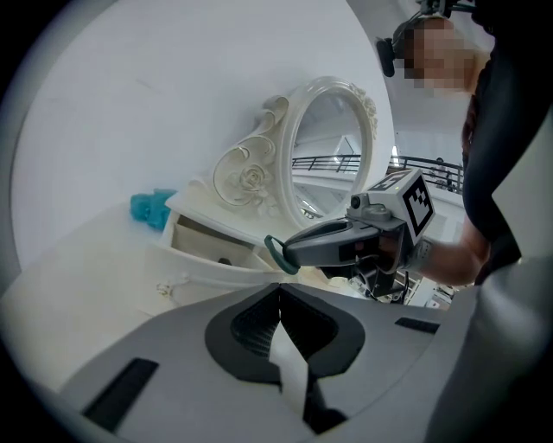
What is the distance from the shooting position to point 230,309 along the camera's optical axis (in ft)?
0.199

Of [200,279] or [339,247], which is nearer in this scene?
[200,279]

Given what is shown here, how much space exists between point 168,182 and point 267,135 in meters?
0.259

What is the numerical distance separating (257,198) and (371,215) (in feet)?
0.860

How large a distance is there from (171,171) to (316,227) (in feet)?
1.061

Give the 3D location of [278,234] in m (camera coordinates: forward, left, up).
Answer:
(0.410, -0.003, -0.045)

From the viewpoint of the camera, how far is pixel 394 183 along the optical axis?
120mm

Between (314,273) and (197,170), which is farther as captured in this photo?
(314,273)

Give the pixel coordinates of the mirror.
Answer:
(333, 164)

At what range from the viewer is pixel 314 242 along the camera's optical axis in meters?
0.131

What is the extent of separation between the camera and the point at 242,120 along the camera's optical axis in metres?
0.283

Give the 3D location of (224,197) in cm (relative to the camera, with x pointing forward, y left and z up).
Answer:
(28.6, 12.4, 5.3)

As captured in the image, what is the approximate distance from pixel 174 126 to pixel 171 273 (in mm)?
317

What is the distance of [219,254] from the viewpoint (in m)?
0.216

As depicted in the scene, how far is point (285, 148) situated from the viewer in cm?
31.1

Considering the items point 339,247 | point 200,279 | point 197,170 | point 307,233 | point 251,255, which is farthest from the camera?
point 197,170

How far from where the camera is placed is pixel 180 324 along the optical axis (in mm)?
42

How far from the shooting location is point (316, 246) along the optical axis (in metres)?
0.130
